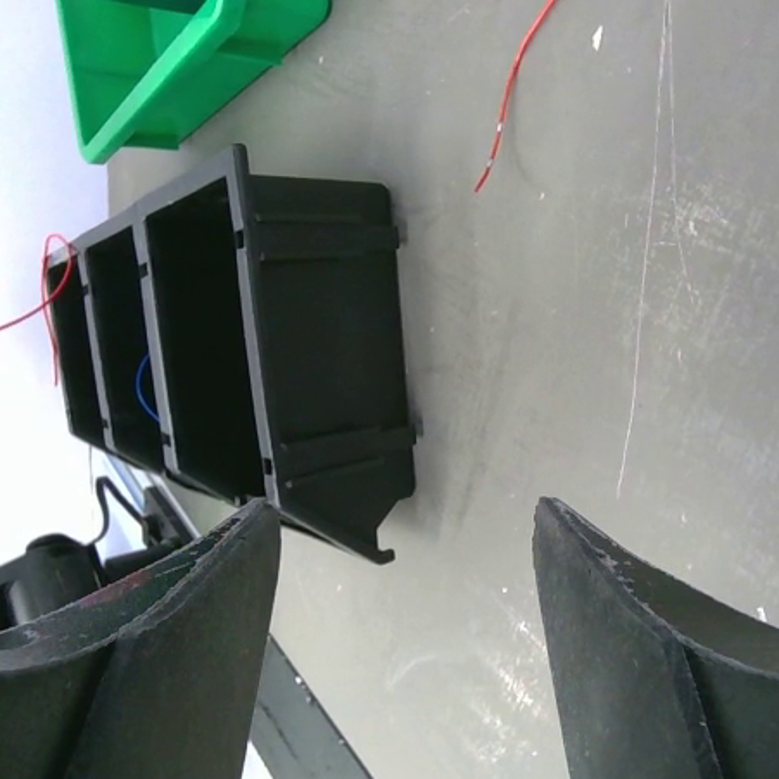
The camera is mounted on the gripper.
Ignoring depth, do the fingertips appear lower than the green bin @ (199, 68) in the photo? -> Yes
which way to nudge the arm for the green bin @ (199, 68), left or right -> Left
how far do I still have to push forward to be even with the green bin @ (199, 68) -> About 273 mm
